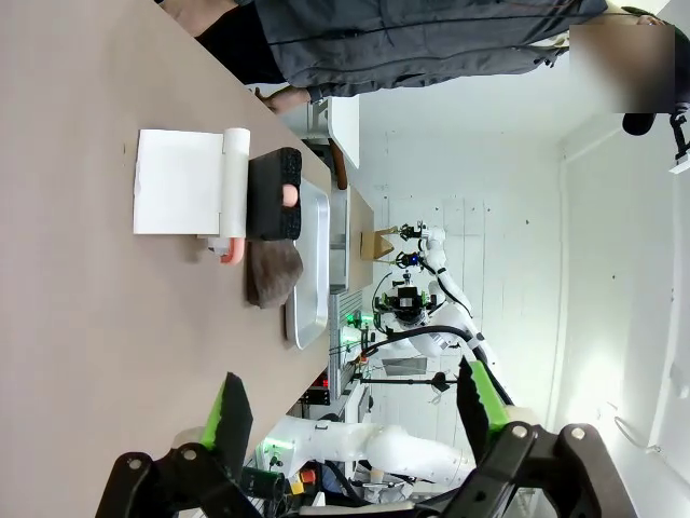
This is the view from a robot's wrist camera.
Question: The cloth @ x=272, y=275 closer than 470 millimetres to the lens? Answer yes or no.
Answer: No

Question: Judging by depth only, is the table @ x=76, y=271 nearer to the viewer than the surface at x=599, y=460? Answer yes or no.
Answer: No

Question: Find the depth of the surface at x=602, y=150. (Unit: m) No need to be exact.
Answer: 2.62 metres

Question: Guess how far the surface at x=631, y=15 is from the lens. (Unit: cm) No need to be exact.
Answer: 46 centimetres

